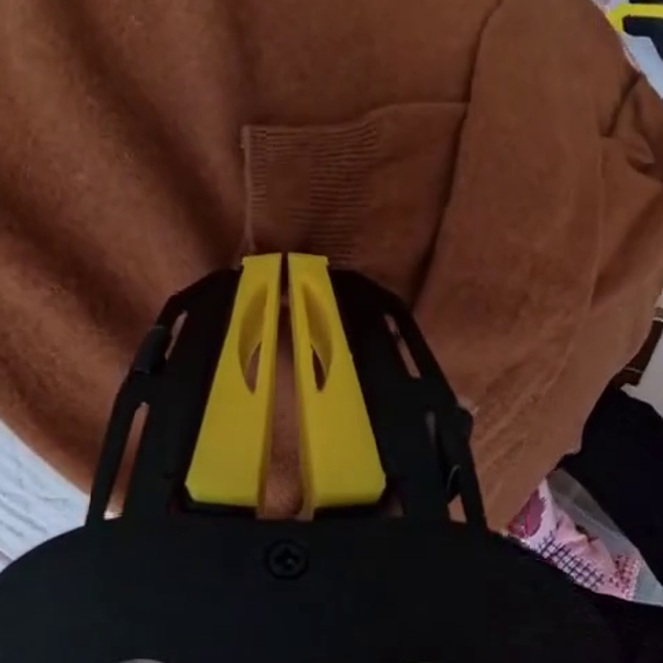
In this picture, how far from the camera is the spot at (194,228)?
~0.162 m
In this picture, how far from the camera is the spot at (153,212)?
~0.152 m
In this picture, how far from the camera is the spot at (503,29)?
~0.200 m
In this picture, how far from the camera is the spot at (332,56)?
~0.166 m
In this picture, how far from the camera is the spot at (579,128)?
~0.238 m
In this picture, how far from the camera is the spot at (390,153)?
~0.186 m
